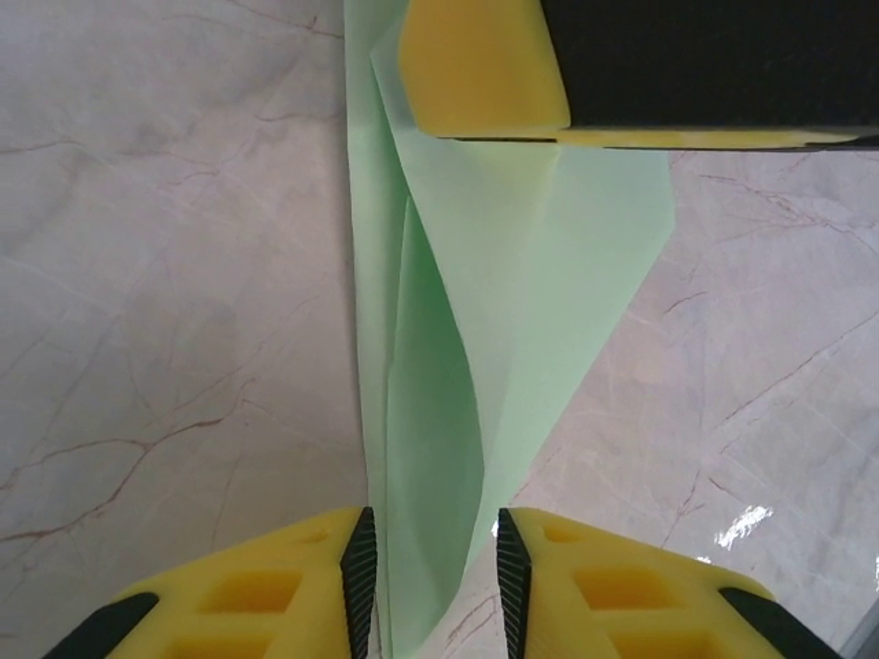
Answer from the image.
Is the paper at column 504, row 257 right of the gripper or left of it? right
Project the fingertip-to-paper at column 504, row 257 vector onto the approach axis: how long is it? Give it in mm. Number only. 50
